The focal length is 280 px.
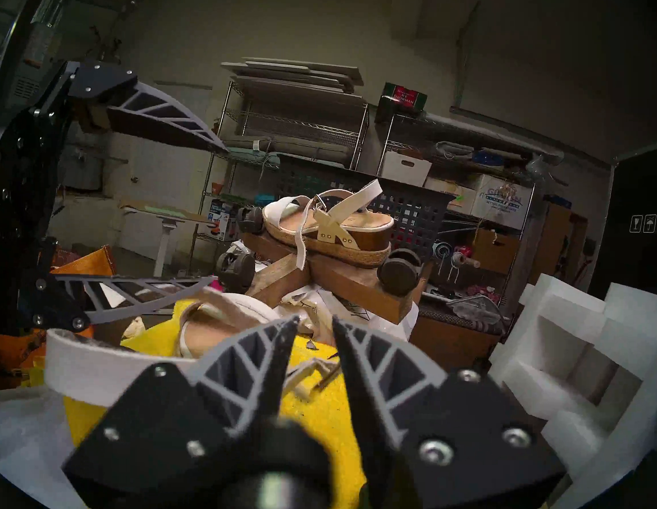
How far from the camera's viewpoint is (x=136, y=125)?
14.0cm

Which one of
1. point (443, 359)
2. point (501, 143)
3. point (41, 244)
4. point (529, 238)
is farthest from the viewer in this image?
point (529, 238)

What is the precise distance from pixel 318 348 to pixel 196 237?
2400mm

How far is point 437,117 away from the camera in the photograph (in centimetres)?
205.9

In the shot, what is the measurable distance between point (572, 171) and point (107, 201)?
476.7 cm

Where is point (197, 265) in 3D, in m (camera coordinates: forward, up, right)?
(2.585, -0.107, -1.264)

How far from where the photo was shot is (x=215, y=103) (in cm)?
264.5

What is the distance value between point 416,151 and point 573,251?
1.774 m

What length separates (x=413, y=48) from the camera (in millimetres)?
2288

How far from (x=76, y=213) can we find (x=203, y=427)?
12.216 feet

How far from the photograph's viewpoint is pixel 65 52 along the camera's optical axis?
6.769 ft

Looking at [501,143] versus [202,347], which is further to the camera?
[501,143]

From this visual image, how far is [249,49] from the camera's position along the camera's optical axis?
2.494m

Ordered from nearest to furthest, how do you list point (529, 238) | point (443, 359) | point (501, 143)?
point (443, 359)
point (501, 143)
point (529, 238)

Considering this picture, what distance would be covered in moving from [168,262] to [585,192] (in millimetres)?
4034

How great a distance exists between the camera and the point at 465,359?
162.5cm

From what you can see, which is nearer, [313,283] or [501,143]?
[313,283]

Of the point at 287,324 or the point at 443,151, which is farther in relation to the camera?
the point at 443,151

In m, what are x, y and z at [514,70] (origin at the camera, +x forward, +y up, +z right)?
(2.143, 1.638, 1.689)

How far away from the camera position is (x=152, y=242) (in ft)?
9.050

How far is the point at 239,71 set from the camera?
7.030ft

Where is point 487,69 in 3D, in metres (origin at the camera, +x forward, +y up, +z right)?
(2.180, 1.632, 1.427)

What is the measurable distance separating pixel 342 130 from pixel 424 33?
1303 mm
